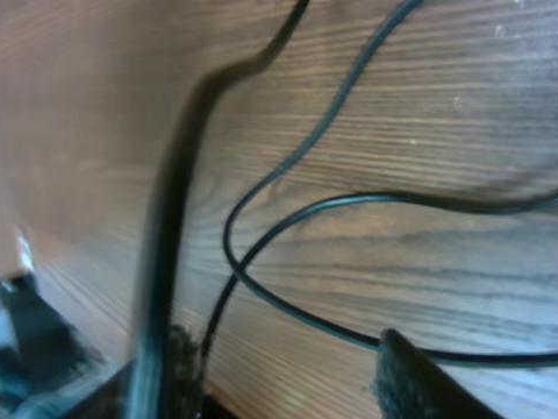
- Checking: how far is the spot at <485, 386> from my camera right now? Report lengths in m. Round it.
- Maybe 0.17 metres.
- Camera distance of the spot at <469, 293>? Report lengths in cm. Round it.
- Roughly 16 centimetres from the viewpoint.
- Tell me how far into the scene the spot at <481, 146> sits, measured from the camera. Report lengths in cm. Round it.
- I'd say 15 centimetres.
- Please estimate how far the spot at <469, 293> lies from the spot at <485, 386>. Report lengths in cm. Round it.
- Estimated: 4 centimetres.
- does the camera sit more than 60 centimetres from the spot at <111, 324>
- No
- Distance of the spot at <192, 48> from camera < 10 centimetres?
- No
